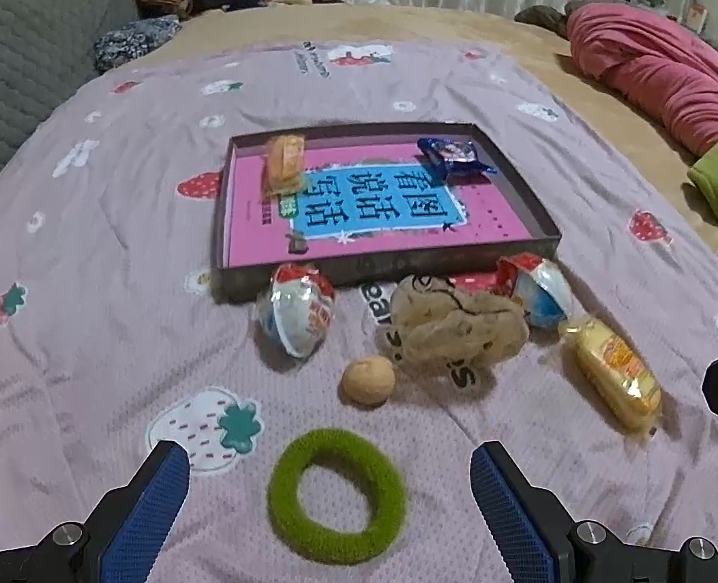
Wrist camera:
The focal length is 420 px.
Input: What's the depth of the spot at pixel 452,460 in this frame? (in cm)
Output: I'd say 23.6 centimeters.
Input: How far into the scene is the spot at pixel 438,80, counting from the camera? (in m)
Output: Approximately 0.654 meters.
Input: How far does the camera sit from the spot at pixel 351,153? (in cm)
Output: It's roughly 48.6 centimeters from the lens.
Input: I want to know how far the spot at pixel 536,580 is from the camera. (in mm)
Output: I'd say 66 millimeters.
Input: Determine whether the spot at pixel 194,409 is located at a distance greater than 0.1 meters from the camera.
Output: yes
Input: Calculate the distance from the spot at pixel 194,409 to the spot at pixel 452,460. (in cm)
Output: I'd say 16.9 centimeters.
